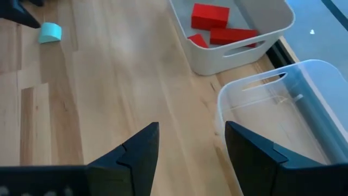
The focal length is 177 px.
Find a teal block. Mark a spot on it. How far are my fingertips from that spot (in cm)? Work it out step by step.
Where the fingertips would meet: pixel (194, 128), depth ≈ 10.9 cm
Teal block: pixel (50, 32), depth ≈ 31.0 cm
Forward = object depth - fingertip depth = 31.0 - 10.9 = 20.1 cm
Right of the fingertips ≈ -23.7 cm
Down from the fingertips ≈ -13.4 cm
Distance = √(forward² + right² + down²) = √(20.1² + (-23.7)² + (-13.4)²) = 33.8 cm
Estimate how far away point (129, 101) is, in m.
0.27
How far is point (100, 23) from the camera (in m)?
0.33
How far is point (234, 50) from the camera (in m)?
0.27
